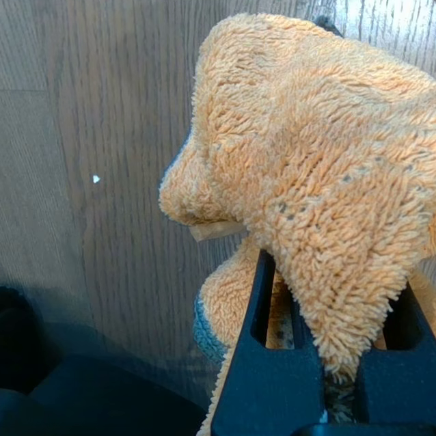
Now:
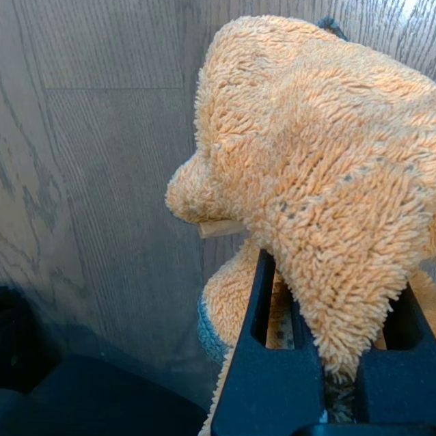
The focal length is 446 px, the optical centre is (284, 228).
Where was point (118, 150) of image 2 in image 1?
out of view
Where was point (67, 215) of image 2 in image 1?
out of view
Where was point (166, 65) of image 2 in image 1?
[28, 68]
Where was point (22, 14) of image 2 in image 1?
out of view
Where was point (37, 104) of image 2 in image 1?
out of view
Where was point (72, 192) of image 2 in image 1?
out of view
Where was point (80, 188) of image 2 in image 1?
out of view
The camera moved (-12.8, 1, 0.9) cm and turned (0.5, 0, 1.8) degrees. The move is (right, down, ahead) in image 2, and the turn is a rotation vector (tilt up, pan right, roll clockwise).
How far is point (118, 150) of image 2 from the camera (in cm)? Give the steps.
In image 1: out of view, so can't triangulate
Estimated depth ~ 41.4 cm
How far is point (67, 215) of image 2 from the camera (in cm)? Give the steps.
In image 1: out of view, so can't triangulate
Estimated depth ~ 44.2 cm
